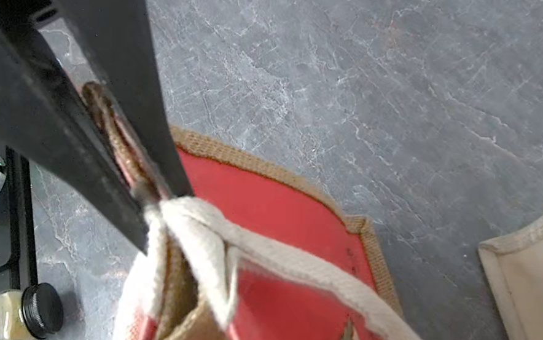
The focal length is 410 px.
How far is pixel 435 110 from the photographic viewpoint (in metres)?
0.397

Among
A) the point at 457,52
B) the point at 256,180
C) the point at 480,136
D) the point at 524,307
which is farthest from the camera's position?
the point at 457,52

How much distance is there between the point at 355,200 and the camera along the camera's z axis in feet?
1.216

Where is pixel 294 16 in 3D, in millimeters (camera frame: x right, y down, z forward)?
(25, -162, 474)

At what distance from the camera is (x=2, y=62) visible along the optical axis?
0.272ft

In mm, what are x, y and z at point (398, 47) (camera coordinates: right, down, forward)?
(130, -118, 435)

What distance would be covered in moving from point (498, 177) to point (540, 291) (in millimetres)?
97

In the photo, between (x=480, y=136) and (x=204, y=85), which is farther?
(x=204, y=85)

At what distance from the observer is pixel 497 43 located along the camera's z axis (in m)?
0.419

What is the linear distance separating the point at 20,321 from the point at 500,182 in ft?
1.361

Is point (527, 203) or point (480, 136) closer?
point (527, 203)

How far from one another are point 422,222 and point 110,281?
282mm

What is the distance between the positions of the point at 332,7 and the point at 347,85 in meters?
0.104

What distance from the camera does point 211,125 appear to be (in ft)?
1.404

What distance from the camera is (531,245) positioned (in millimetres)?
304

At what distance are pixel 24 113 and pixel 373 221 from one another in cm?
31.1

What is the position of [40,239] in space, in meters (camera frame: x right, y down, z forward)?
(-0.230, 0.065, 0.401)

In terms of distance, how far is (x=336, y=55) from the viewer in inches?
17.39

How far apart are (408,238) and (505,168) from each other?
0.337 feet

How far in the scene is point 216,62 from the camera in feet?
1.520

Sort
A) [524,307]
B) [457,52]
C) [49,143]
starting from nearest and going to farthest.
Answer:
[49,143] < [524,307] < [457,52]

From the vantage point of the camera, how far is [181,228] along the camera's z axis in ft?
0.347
